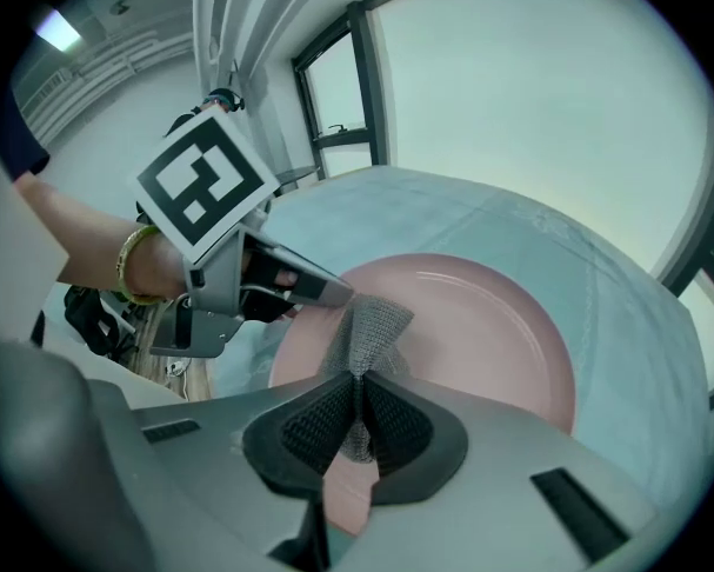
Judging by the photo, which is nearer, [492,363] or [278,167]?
[492,363]

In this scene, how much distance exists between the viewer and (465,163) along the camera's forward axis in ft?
2.205

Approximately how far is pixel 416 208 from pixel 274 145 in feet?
6.950

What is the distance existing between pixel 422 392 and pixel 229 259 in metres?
0.125

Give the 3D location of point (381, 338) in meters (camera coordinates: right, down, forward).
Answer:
(0.016, 0.034, 0.112)

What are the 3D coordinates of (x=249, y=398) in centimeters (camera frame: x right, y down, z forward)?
(-4.5, 4.7, 6.0)

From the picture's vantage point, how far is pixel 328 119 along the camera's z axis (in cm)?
124.9

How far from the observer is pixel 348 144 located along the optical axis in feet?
4.077

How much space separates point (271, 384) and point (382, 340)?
0.097m

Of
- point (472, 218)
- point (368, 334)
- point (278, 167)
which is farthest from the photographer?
point (278, 167)

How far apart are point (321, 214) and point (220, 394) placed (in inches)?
15.82

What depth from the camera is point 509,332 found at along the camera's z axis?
14.2cm

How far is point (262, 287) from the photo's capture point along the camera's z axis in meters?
0.129

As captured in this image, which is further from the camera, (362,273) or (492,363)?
(362,273)

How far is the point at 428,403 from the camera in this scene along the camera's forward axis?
6.1 centimetres

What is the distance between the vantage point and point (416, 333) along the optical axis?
0.171 meters

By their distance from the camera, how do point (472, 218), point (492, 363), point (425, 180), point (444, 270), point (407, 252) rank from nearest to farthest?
1. point (492, 363)
2. point (444, 270)
3. point (407, 252)
4. point (472, 218)
5. point (425, 180)

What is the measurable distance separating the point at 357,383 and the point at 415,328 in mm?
99

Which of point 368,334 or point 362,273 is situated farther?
point 362,273

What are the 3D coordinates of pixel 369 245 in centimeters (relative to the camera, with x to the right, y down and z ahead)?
(2.2, -6.8, 29.3)

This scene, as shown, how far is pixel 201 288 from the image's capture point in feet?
0.292

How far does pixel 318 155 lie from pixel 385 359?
2108 mm

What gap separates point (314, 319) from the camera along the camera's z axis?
0.174m
